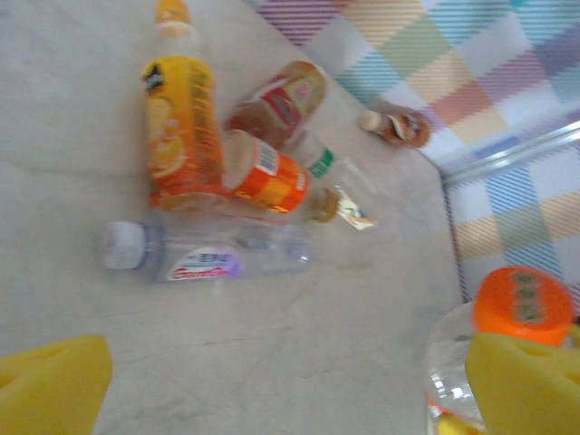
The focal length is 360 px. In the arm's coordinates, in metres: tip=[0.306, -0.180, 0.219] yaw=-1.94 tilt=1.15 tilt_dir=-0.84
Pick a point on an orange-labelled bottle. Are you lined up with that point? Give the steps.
Orange-labelled bottle: pixel (269, 178)
Going straight down, the gripper lands at: (54, 385)
Error right in the picture ≈ 0.111 m
Error up in the picture ≈ 0.174 m
Picture right, in the arm's axes = (cos(yaw), sin(yaw)) = (cos(-1.94), sin(-1.94)) = (-0.361, -0.933)
Picture up, in the arm's axes = (-sin(yaw), cos(yaw)) = (0.933, -0.361)
Move = error right × picture right + error up × picture up = 0.111 × (-0.361, -0.933) + 0.174 × (0.933, -0.361) = (0.122, -0.166) m
Target = tip + move = (0.306, -0.180) + (0.122, -0.166) = (0.428, -0.346) m
Length of the move = √(0.122² + (-0.166)²) = 0.206 m
Lined up (within 0.02 m)? 0.206 ≥ 0.02, so no
